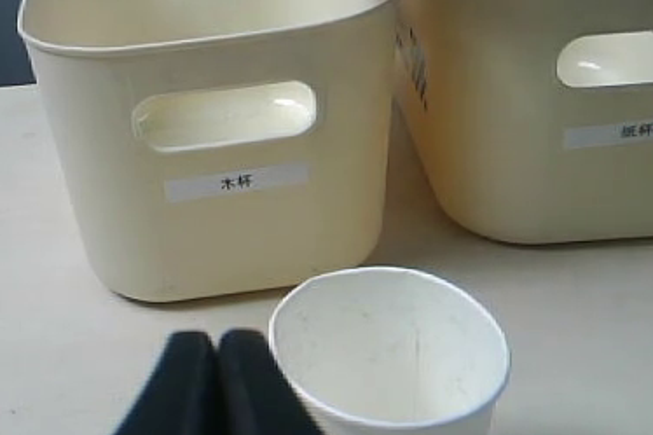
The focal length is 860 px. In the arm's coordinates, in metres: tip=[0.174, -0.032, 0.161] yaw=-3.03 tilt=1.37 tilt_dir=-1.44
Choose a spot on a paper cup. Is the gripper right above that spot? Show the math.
Paper cup: at (391, 390)
Spot straight below the gripper: below the picture
Offset right in the picture ≈ 0.058 m
Offset up in the picture ≈ 0.145 m
Picture right, in the arm's axes = (cos(yaw), sin(yaw)) = (cos(-3.03), sin(-3.03)) = (-0.994, -0.111)
Picture up, in the arm's axes = (-sin(yaw), cos(yaw)) = (0.111, -0.994)
Move = offset right × picture right + offset up × picture up = 0.058 × (-0.994, -0.111) + 0.145 × (0.111, -0.994) = (-0.042, -0.151) m
Target = tip + move = (0.174, -0.032) + (-0.042, -0.151) = (0.132, -0.183) m
Distance to move = √((-0.042)² + (-0.151)²) = 0.157 m
Lined up (within 0.02 m)? 0.157 ≥ 0.02, so no
